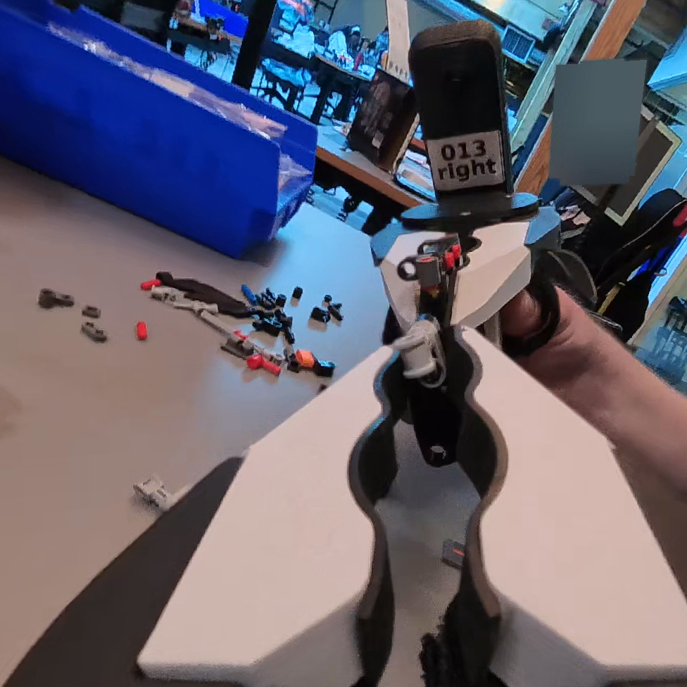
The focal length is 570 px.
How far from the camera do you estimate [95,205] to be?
489 mm

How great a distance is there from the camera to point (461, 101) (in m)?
0.29

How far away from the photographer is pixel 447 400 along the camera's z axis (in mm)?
135

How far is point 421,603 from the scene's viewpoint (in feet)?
0.78

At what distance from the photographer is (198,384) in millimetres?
326

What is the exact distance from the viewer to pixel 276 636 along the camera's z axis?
65 mm

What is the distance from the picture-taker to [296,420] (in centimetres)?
10.4

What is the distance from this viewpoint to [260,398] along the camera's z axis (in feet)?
1.11

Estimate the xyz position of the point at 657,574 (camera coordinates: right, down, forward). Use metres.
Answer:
(0.041, 0.030, 0.065)

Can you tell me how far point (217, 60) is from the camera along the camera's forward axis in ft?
16.08
